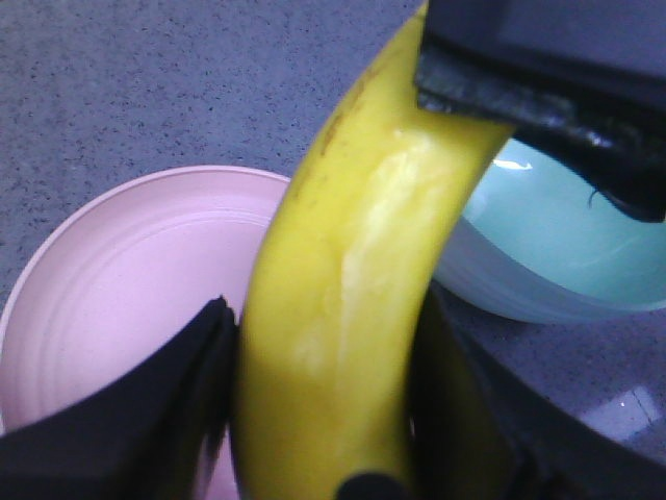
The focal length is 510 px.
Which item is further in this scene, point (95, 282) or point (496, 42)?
point (95, 282)

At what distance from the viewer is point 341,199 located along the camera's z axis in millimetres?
101

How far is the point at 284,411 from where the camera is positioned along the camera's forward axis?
0.330ft

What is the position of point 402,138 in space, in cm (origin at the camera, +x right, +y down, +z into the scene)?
(1.4, -1.8, 10.1)

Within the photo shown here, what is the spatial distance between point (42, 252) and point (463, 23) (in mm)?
209

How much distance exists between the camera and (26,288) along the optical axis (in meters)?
0.219

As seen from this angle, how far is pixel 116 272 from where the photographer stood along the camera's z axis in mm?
252

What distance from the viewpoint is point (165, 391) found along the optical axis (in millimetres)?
79

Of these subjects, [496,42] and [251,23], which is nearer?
[496,42]

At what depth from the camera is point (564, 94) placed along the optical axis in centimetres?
9.2

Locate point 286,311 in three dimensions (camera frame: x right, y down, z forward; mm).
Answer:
(-9, 17, 101)

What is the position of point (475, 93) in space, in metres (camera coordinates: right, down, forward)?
(0.026, -0.025, 0.095)

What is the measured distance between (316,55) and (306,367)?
1.130 ft

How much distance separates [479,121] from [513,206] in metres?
0.278

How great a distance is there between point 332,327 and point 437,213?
0.031 metres

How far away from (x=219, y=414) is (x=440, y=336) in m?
0.048

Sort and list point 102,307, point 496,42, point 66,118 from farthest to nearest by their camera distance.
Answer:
1. point 66,118
2. point 102,307
3. point 496,42

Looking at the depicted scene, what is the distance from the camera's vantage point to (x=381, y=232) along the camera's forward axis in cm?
9.9

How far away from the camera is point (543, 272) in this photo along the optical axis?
33.0 centimetres

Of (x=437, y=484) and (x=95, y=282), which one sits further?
(x=95, y=282)

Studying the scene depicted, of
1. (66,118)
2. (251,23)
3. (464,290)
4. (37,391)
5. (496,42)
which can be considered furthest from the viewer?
(251,23)

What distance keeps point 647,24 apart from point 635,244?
0.265 m

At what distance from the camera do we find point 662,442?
1.035 ft
